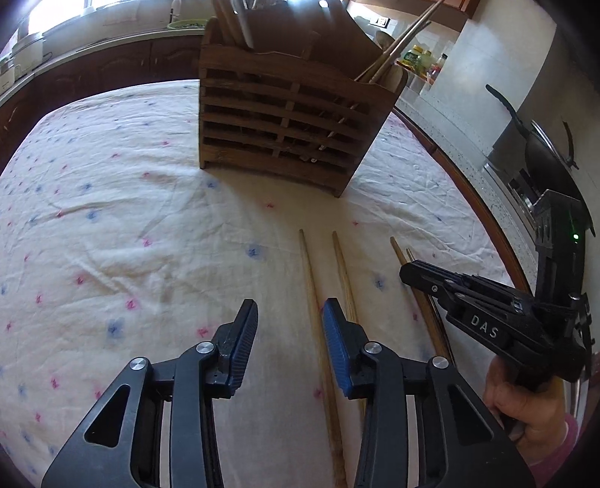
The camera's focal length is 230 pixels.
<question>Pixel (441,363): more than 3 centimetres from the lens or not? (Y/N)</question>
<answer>Y</answer>
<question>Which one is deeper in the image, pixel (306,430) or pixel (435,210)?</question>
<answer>pixel (435,210)</answer>
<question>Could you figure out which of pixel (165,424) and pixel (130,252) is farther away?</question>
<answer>pixel (130,252)</answer>
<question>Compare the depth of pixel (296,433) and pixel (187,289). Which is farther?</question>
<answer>pixel (187,289)</answer>
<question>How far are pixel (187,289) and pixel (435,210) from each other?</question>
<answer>30.8 centimetres</answer>
